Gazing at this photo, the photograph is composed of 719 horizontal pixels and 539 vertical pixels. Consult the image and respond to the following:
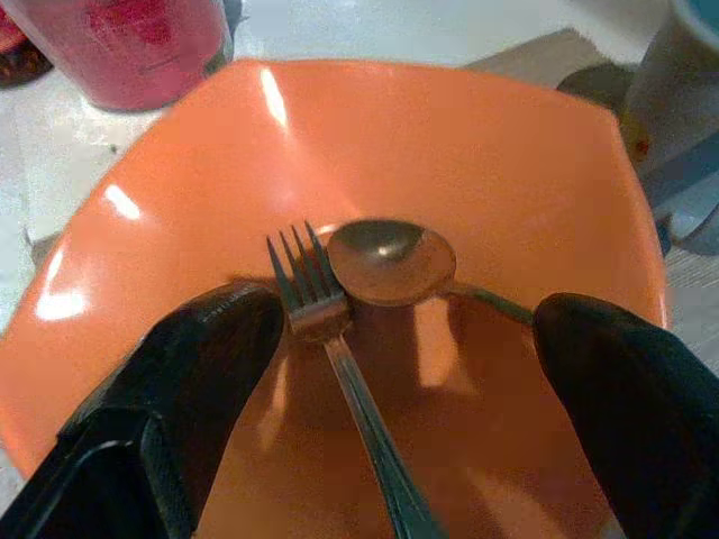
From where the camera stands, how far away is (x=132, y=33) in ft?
0.767

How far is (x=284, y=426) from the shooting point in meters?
0.144

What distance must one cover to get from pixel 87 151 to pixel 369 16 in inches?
8.26

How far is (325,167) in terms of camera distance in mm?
185

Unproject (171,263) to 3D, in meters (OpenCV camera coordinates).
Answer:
(-0.068, -0.001, 0.160)

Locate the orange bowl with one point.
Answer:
(506, 168)

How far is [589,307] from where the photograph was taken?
3.45 inches

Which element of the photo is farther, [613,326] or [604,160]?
[604,160]

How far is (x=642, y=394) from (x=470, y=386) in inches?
3.27

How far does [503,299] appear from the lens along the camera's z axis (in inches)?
6.07

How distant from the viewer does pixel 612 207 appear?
141 mm

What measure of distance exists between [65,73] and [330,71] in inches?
7.17

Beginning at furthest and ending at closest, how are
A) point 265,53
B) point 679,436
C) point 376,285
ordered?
1. point 265,53
2. point 376,285
3. point 679,436

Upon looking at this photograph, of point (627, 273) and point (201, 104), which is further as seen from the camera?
point (201, 104)

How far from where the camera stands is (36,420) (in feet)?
0.370

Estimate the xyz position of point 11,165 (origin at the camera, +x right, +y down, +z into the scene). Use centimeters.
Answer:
(-21.4, -6.2, 27.5)

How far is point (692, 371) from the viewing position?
66 mm
